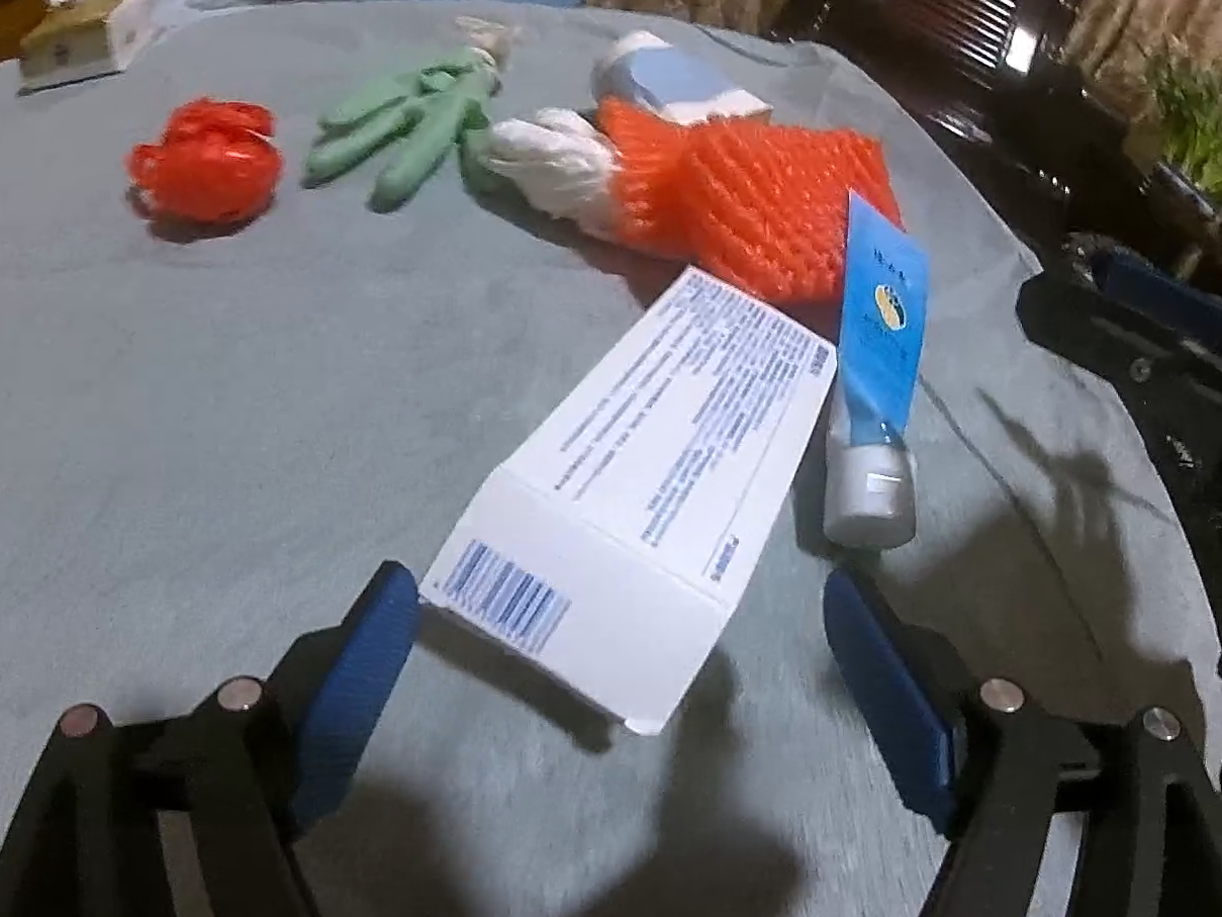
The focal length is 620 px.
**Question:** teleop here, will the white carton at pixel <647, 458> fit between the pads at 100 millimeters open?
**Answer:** yes

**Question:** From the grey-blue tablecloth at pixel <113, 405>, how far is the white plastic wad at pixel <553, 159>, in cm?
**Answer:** ~18.0 centimeters

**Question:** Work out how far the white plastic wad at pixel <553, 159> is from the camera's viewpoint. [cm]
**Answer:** Roughly 22.1 centimeters from the viewpoint.

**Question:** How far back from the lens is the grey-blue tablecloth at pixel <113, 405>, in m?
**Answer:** 0.150 meters, roughly.

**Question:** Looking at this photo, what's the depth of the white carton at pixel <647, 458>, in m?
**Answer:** 0.136 meters.

